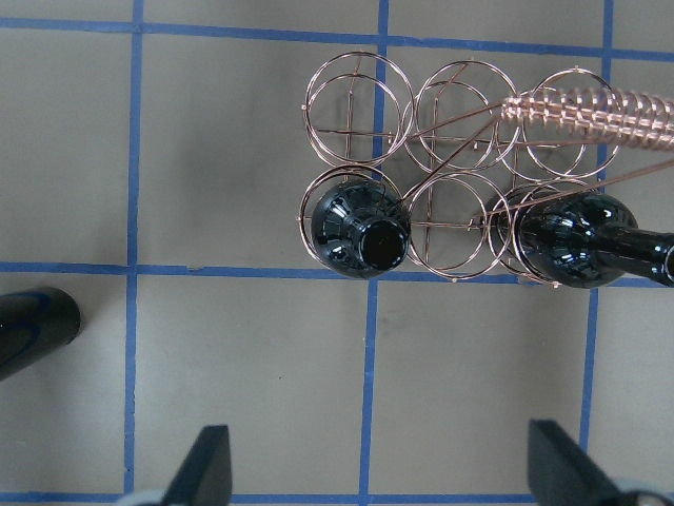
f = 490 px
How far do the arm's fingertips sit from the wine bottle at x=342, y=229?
about 17.5 cm
